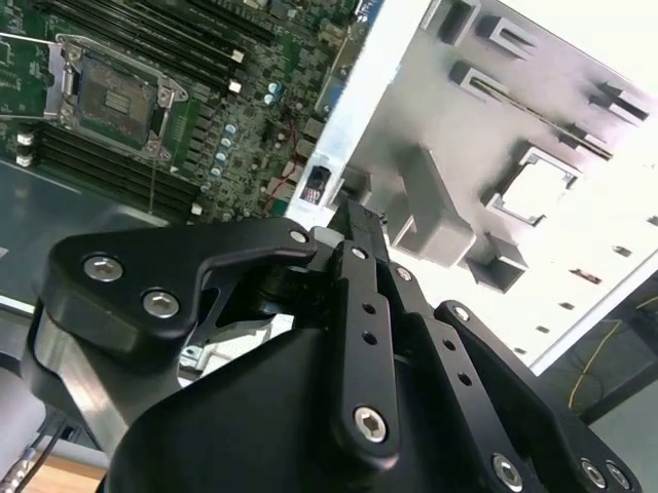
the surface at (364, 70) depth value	16.8 cm
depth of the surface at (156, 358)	6.9 cm
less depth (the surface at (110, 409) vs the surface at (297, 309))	The surface at (110, 409)
